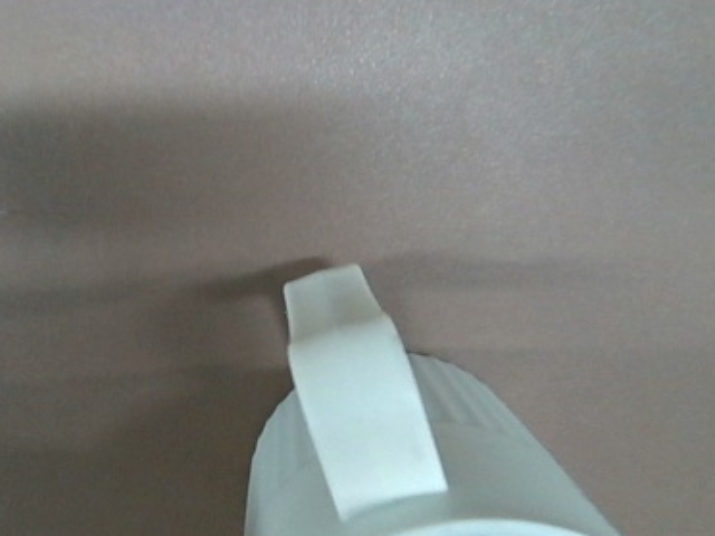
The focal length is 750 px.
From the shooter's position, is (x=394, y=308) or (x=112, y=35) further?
(x=394, y=308)

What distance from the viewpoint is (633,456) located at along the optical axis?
9.06 inches

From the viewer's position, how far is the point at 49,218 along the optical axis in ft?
0.646

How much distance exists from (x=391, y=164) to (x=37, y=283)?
103 mm

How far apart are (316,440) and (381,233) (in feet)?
0.298

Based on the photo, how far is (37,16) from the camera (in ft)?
0.614

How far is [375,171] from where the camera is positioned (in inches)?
8.06

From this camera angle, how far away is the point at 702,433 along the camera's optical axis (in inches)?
9.09

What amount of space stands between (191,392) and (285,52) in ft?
0.318

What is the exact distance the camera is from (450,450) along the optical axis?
0.143 meters

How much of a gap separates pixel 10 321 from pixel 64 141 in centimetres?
5.3

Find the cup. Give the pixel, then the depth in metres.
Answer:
(456,535), 0.118 metres

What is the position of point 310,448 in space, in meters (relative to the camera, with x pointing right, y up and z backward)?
(-0.010, -0.040, -0.160)

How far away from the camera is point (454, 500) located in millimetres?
125

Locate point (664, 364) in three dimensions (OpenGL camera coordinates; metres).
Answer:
(0.088, -0.028, -0.225)

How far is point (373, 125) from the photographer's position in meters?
0.202

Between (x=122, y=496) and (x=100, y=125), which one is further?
(x=122, y=496)
